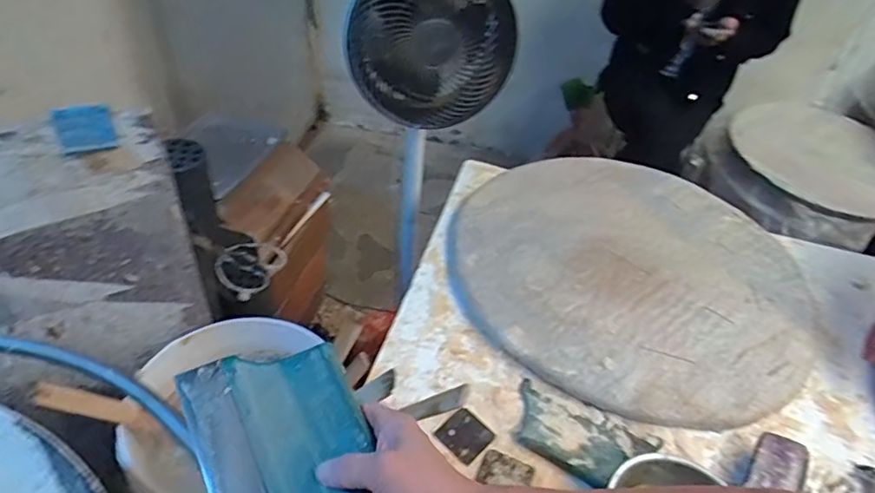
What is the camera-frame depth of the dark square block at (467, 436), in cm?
73.7
